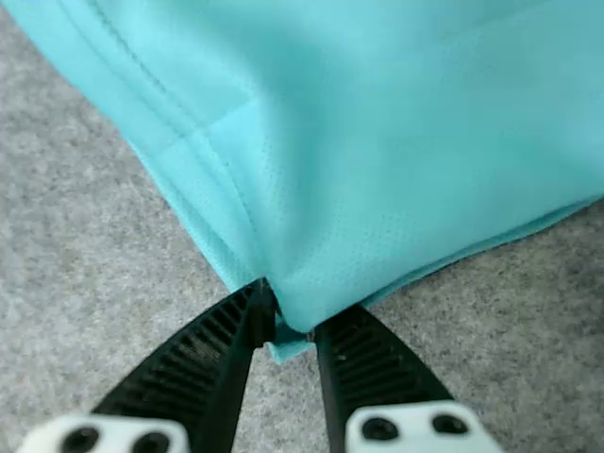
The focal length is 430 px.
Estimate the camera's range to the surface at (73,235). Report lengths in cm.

13.0 cm from the camera.

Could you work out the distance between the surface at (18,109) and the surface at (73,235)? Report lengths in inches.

Best guess: 1.5 in.

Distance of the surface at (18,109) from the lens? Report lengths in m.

I'd estimate 0.123 m.

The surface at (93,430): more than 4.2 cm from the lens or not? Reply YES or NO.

YES

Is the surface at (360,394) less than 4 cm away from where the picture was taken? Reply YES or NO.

NO

